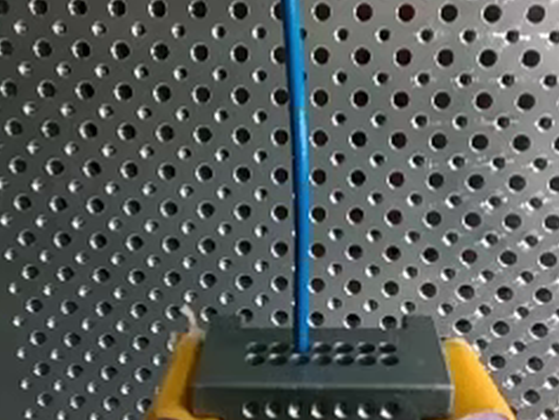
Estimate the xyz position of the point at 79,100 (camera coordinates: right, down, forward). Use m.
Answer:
(-0.102, -0.056, 0.374)

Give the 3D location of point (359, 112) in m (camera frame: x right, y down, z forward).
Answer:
(0.040, -0.049, 0.357)

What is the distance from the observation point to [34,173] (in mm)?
387

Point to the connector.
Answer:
[321, 373]

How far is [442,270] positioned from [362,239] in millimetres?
46

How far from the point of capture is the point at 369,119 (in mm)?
357

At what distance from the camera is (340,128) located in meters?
0.360

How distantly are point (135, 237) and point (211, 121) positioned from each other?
0.258 ft

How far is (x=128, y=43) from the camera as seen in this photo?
1.192 feet

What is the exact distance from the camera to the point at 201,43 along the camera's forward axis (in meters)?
0.359

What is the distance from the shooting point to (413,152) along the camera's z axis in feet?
1.175

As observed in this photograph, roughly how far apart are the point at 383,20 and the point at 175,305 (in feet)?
0.614

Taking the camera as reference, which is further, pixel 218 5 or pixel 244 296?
pixel 244 296

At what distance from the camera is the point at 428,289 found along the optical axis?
380mm

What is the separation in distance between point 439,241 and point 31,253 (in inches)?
8.78

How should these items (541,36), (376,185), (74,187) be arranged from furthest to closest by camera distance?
(74,187) > (376,185) > (541,36)

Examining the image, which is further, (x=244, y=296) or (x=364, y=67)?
(x=244, y=296)

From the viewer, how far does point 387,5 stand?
0.343 m
